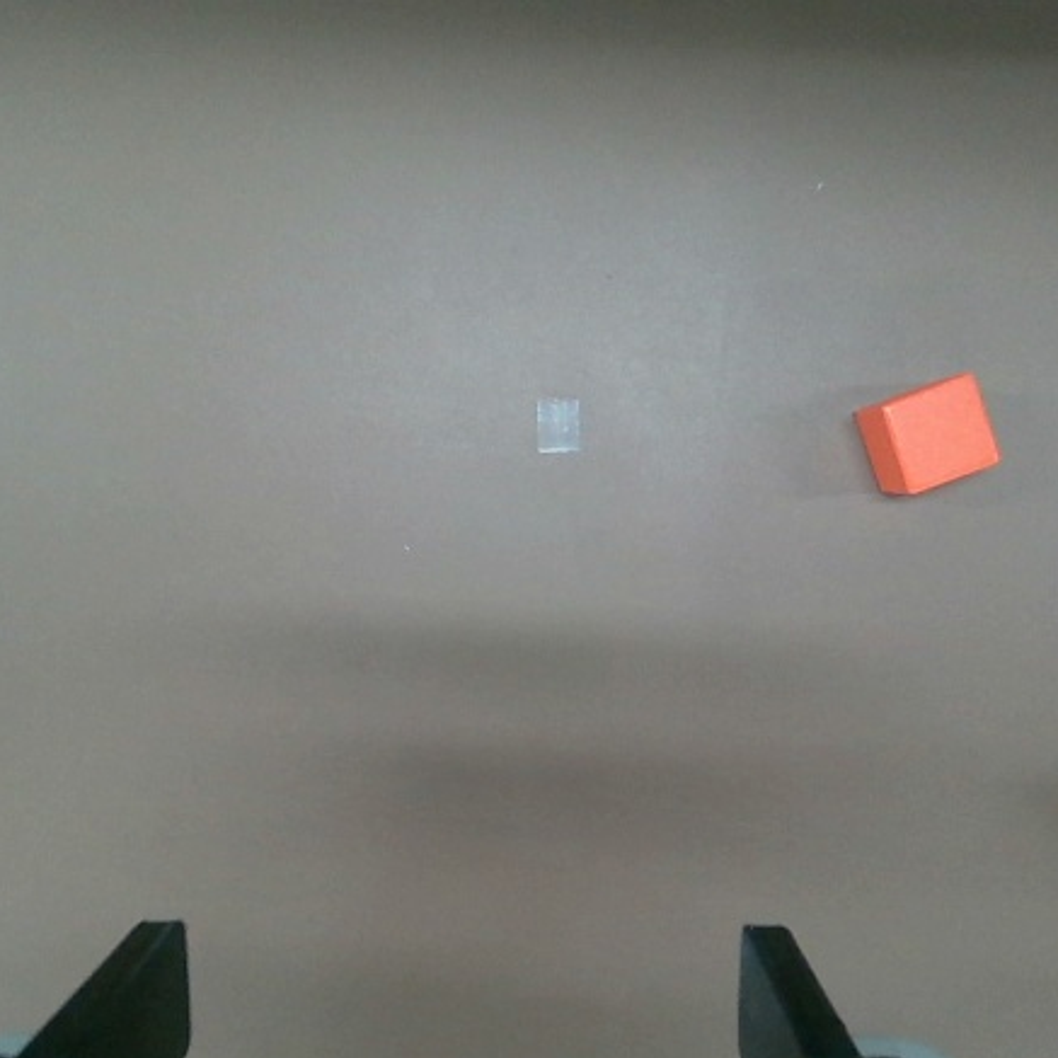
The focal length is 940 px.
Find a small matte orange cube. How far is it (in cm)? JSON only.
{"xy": [930, 437], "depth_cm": 48.2}
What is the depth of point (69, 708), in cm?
57.3
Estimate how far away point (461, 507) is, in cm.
54.7
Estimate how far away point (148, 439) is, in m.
0.55
